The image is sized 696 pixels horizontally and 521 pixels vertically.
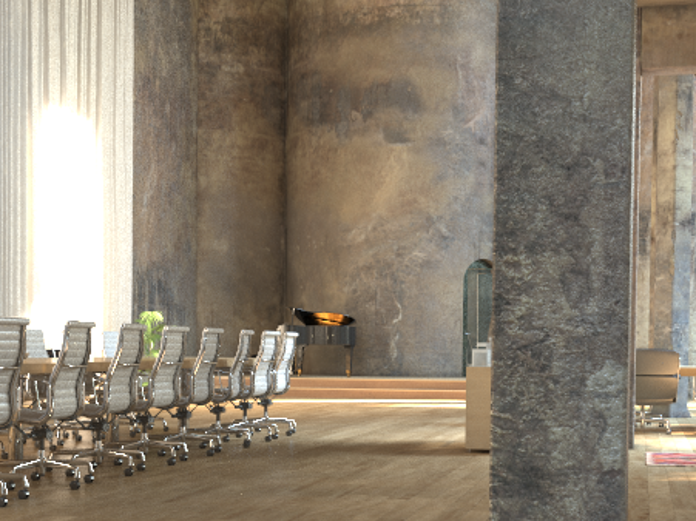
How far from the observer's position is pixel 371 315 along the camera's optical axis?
86.0 ft

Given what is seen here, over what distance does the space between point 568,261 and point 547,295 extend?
0.13 metres

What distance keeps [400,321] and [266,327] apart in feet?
10.8

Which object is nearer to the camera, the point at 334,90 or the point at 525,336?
the point at 525,336

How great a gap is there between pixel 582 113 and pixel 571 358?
0.81 m

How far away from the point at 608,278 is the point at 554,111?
0.58 meters

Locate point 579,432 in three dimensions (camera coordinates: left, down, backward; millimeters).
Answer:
(-770, 575, -4528)

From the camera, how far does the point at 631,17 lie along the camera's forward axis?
15.1ft

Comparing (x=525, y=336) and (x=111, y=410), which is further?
(x=111, y=410)

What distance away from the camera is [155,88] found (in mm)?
25031

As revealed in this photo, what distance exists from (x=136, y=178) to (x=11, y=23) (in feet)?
18.1

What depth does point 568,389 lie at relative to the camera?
4546mm

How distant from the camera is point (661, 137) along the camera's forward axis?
1822cm

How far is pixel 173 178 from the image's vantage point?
25945 mm

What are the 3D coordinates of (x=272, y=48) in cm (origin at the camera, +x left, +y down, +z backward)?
(157, -432, -2841)

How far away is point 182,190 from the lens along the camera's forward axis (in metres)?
26.5

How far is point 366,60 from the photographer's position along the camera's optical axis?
87.2ft

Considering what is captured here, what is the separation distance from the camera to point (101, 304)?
71.2ft

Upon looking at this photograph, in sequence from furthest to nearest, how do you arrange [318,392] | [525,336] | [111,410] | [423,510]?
[318,392], [111,410], [423,510], [525,336]

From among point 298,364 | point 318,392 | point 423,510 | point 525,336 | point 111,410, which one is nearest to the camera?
point 525,336

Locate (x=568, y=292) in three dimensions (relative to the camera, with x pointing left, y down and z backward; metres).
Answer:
(-0.73, 0.11, -4.57)

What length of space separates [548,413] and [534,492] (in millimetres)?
269

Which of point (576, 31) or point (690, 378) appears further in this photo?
point (690, 378)
